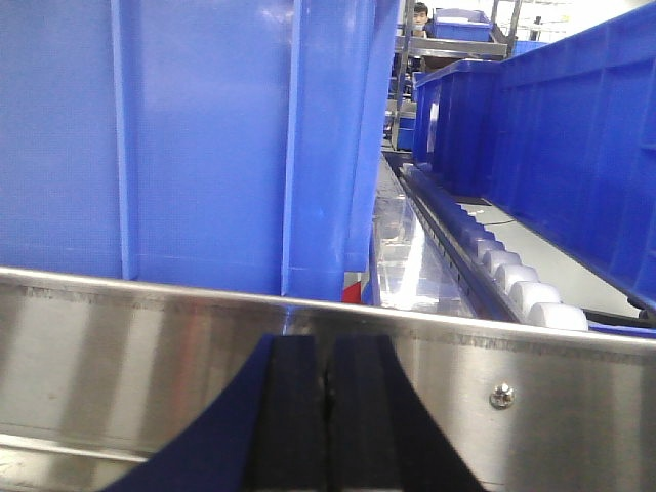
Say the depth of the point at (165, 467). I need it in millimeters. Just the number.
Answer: 67
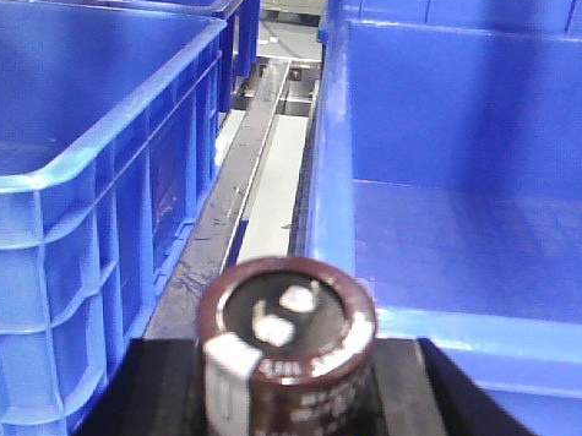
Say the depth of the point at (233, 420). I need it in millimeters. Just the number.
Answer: 94
